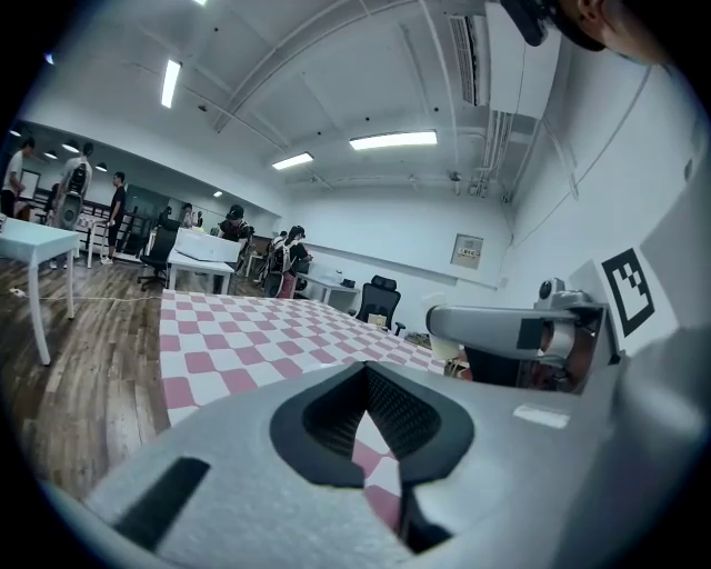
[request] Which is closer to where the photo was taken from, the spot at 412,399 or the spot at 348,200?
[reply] The spot at 412,399 is closest.
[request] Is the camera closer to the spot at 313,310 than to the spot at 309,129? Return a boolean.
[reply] true
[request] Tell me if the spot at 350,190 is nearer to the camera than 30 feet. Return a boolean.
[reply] true
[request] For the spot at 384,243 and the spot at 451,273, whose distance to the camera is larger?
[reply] The spot at 384,243 is more distant.
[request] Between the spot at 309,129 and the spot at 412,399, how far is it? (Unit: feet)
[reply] Looks like 12.9 feet.
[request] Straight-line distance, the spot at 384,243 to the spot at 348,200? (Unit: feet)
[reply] ~5.0 feet
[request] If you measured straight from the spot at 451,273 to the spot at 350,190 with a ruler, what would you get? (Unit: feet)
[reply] ~9.8 feet
